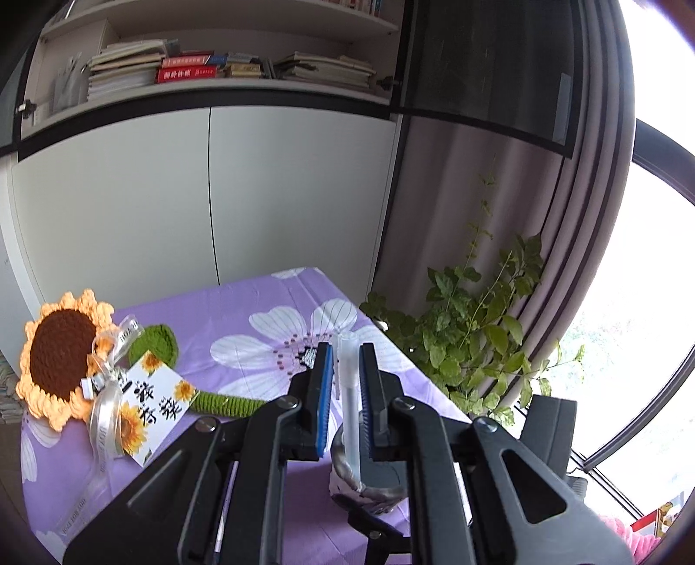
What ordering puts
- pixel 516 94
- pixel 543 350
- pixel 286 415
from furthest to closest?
pixel 543 350, pixel 516 94, pixel 286 415

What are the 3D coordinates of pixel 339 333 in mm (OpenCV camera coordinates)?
(-14, 69, 373)

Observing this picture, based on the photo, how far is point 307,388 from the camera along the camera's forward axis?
8.7 cm

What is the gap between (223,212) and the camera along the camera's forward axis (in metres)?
0.549

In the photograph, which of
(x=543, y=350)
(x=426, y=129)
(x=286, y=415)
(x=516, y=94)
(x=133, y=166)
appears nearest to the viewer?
(x=286, y=415)

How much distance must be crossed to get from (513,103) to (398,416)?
2.183ft

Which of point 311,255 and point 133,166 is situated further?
point 311,255

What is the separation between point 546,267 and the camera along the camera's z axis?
0.518 m

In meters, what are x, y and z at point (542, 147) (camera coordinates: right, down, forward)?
(0.414, -0.293, 0.403)

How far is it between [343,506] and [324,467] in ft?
0.243

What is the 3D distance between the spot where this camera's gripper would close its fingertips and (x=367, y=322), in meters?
0.268

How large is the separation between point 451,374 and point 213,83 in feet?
2.539

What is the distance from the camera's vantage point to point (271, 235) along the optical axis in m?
0.660

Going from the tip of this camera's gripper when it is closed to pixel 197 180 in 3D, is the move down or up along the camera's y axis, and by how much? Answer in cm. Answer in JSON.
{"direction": "up", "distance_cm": 25.6}

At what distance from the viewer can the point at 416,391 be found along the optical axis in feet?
0.981

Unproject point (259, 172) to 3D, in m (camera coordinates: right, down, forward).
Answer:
(-0.204, -0.256, 0.553)

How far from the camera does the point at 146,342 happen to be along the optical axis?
0.834 feet

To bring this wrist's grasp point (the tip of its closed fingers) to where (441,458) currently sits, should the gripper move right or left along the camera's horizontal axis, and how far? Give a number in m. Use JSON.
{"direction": "right", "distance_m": 0.023}

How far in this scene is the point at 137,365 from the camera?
0.716 feet

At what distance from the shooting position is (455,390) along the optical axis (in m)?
0.584

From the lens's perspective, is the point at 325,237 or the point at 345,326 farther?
the point at 325,237

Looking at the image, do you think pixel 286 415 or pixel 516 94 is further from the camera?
pixel 516 94

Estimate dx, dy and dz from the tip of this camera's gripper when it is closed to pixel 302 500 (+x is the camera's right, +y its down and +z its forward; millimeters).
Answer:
(-41, 158, 46)

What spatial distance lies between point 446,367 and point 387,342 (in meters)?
0.200

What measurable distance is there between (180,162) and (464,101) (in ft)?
2.201

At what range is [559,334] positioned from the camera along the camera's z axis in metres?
0.510

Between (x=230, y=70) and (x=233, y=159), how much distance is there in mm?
237
